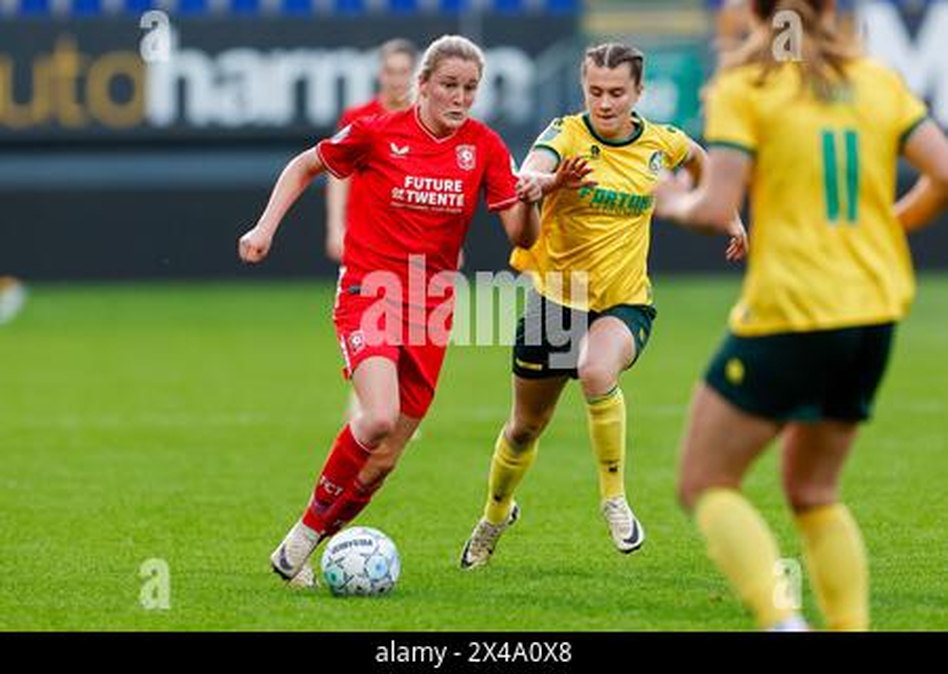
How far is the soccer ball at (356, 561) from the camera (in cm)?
1521.1
